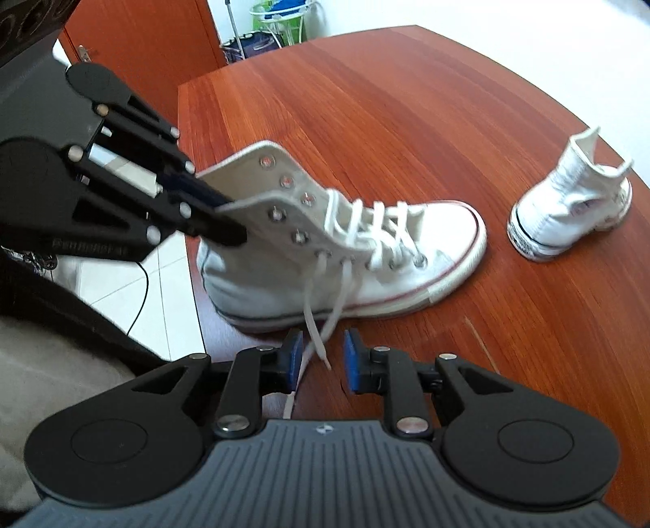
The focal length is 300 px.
Prompt: Verify: the white high-top shoe @ (406,264) has smaller depth from the camera than the surface at (143,47).
Response: yep

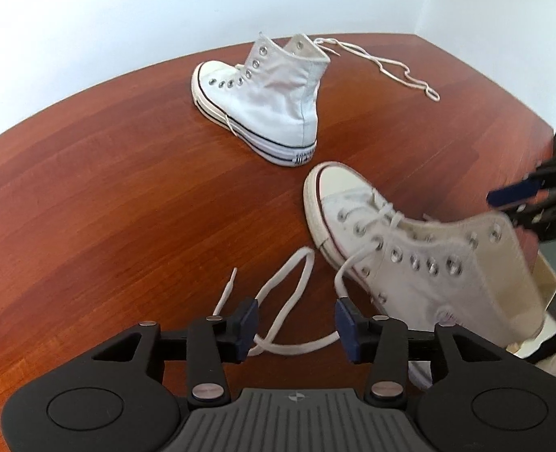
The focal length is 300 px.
Prompt: Verify: the cream high-top shoe @ (412,255) has smaller depth from the camera than the cardboard box @ (547,284).
Response: yep

